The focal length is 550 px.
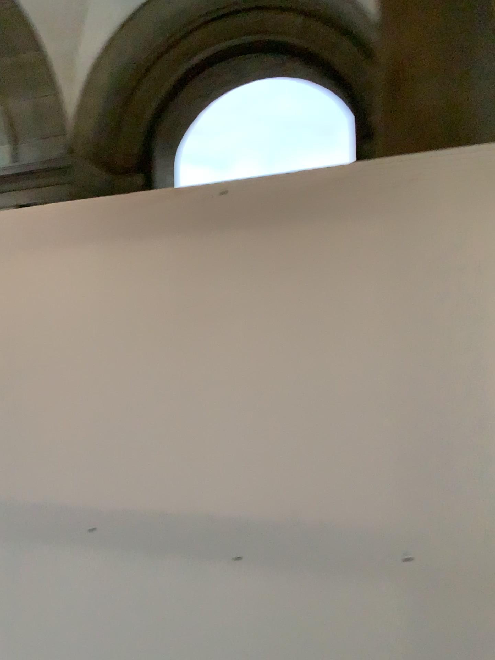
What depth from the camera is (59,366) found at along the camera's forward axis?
181cm

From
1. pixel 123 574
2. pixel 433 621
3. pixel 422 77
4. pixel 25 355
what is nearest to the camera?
pixel 433 621

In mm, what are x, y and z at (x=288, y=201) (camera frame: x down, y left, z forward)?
(-345, -120, 1552)

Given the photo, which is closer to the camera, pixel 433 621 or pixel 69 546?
pixel 433 621

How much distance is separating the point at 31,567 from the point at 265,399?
3.35ft

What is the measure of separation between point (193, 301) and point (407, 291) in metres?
0.62

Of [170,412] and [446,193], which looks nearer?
[446,193]

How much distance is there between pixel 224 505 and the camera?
5.24 feet

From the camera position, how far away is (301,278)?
5.02 feet

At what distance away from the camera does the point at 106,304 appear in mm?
1754

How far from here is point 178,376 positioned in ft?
5.44

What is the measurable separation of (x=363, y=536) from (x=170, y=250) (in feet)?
3.23

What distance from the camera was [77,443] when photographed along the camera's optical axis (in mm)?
1779

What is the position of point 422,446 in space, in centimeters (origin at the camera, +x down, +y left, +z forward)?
(32, -45, 140)

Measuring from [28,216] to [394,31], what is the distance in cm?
134

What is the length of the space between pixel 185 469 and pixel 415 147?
1.18 meters

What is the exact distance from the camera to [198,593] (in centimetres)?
162

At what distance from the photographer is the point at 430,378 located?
1.40m

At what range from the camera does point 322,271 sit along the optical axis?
151 cm

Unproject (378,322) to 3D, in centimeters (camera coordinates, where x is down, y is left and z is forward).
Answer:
(0, -35, 145)

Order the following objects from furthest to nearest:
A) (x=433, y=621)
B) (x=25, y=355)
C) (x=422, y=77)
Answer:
(x=25, y=355), (x=422, y=77), (x=433, y=621)

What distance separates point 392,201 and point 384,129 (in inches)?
16.6
